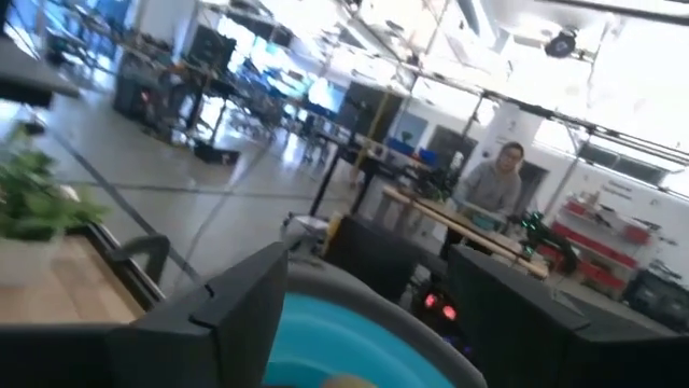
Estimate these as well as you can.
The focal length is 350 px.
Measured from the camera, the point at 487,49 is 12.3 feet away.
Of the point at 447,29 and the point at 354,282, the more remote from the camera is the point at 447,29.
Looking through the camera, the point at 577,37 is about 10.9 feet away.
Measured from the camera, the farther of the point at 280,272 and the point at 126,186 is the point at 126,186.
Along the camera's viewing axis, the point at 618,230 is 11.1 feet out.
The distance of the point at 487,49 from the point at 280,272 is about 14.0 feet.
